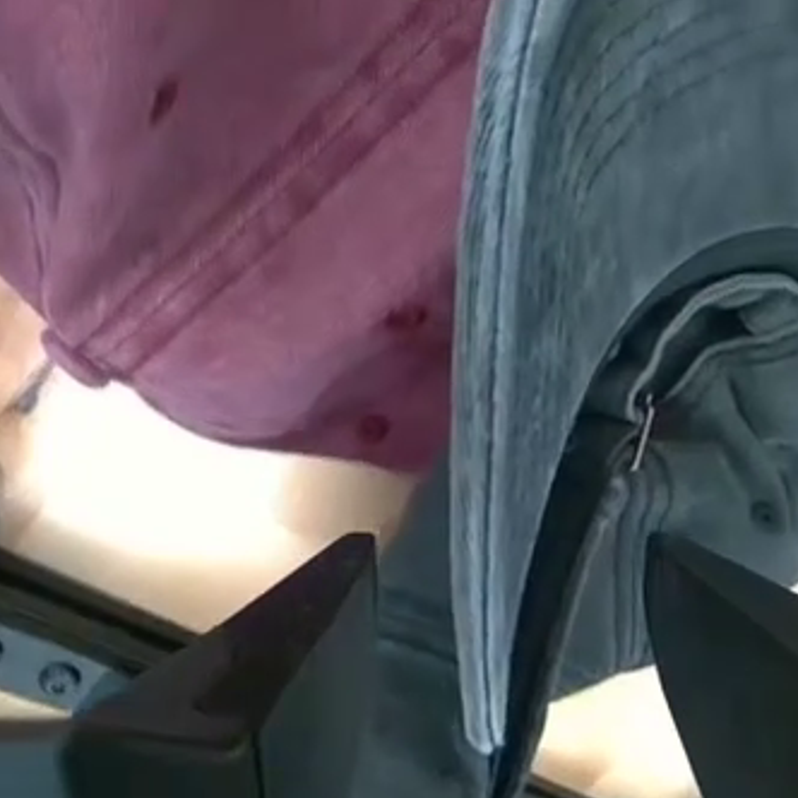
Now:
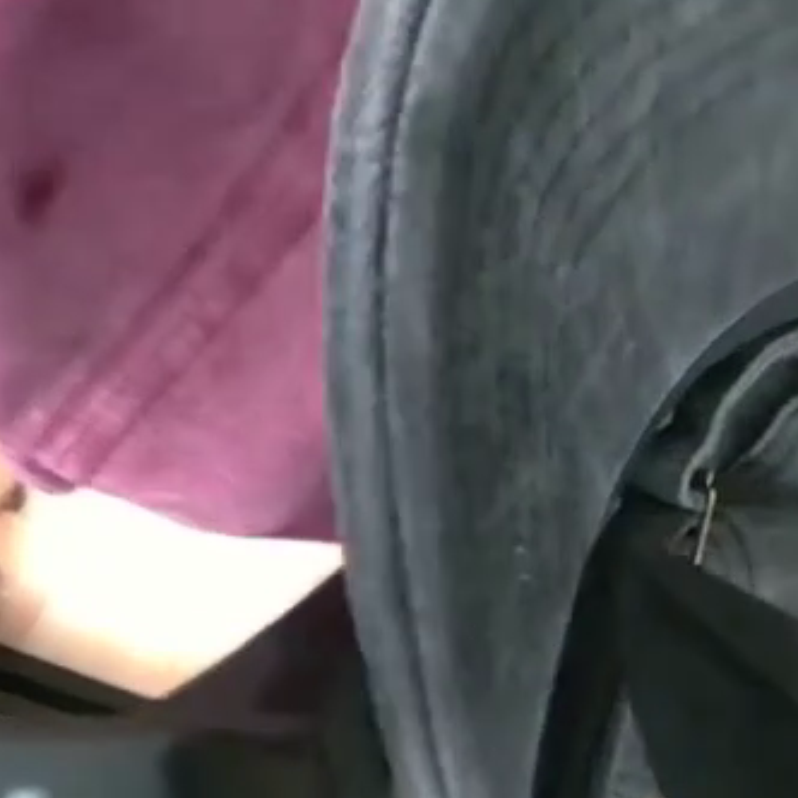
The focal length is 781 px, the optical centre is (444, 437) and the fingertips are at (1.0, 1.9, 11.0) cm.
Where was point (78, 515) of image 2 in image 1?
[85, 420]
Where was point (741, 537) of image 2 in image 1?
[662, 460]
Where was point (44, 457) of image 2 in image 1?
[99, 345]
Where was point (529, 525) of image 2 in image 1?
[544, 381]
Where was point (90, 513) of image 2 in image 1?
[98, 417]
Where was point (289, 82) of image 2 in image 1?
[369, 37]
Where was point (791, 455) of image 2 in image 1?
[704, 395]
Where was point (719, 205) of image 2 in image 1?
[679, 169]
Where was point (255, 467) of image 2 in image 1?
[295, 359]
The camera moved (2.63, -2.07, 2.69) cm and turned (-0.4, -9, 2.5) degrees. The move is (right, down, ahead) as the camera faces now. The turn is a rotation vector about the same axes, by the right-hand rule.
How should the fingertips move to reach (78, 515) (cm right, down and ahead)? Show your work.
In image 1: (85, 420)
Lens distortion: small
Corrected for the turn = (85, 420) rotated by (0.4, 9, -2.5) degrees = (224, 428)
Shift in x = 224 − 78 = 146 px
Pixels from centre = 224 − 444 = -220 px
Depth = (focal length × move right − pixels from centre × move ahead) / shift = (781 × 2.63 − (-220) × 2.69) / 146 = (2054.03 − (-591.8)) / 146 = 2645.83 / 146 = 18.1 cm
Right of the camera = (x − centre x) × depth / focal length = (78 − 444) × 18.1 / 781 = -8.5 cm
Down from the camera = (y − centre y) × depth / focal length = (515 − 437) × 18.1 / 781 = 1.8 cm
Offset = (right, down, depth) − fingertips = (-8.5, 1.8, 18.1) − (1.0, 1.9, 11.0) = (-9.5, -0.1, 7.1) cm
Between the fingers? no
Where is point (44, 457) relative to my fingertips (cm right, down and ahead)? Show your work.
In image 1: (99, 345)
Lens distortion: small
Corrected for the turn = (99, 345) rotated by (0.4, 9, -2.5) degrees = (233, 356)
Shift in x = 233 − 44 = 189 px
Pixels from centre = 233 − 444 = -211 px
Depth = (focal length × move right − pixels from centre × move ahead) / shift = (781 × 2.63 − (-211) × 2.69) / 189 = (2054.03 − (-567.59)) / 189 = 2621.62 / 189 = 13.9 cm
Right of the camera = (x − centre x) × depth / focal length = (44 − 444) × 13.9 / 781 = -7.1 cm
Down from the camera = (y − centre y) × depth / focal length = (457 − 437) × 13.9 / 781 = 0.4 cm
Offset = (right, down, depth) − fingertips = (-7.1, 0.4, 13.9) − (1.0, 1.9, 11.0) = (-8.1, -1.5, 2.9) cm
Between the fingers? no
